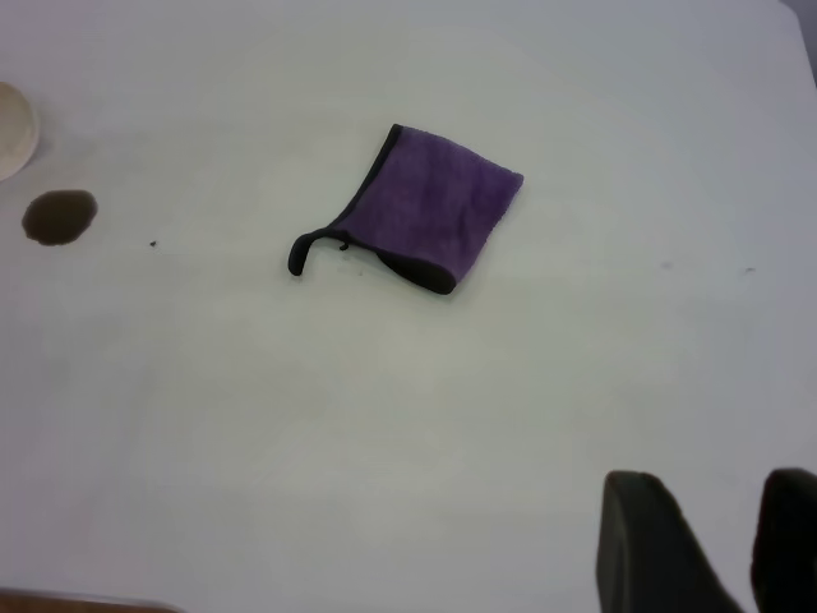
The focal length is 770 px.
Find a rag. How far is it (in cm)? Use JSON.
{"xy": [434, 211], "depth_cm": 57.4}
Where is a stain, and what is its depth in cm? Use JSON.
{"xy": [59, 215], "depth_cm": 56.9}
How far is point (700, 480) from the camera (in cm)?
48.5
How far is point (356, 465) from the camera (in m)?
0.48
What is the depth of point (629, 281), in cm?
55.5
